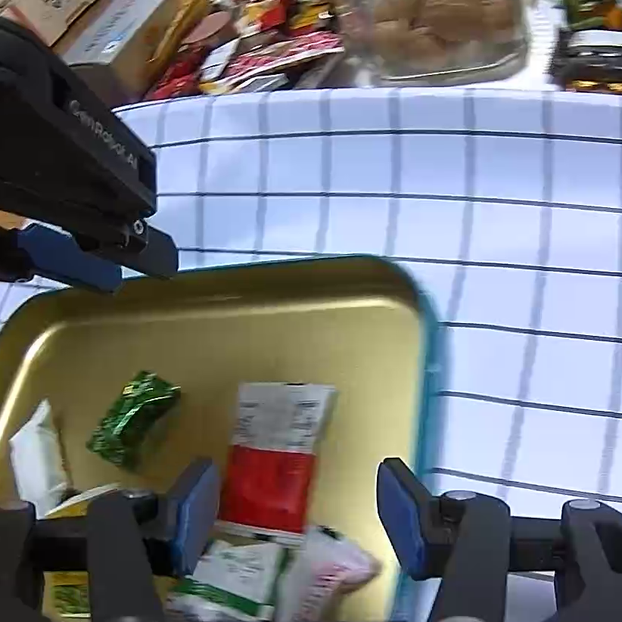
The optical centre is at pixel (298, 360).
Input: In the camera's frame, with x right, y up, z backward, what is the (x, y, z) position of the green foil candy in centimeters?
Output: (-9.2, -4.7, -29.9)
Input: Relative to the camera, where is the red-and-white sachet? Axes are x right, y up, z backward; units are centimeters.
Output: (-1.0, -5.3, -25.6)
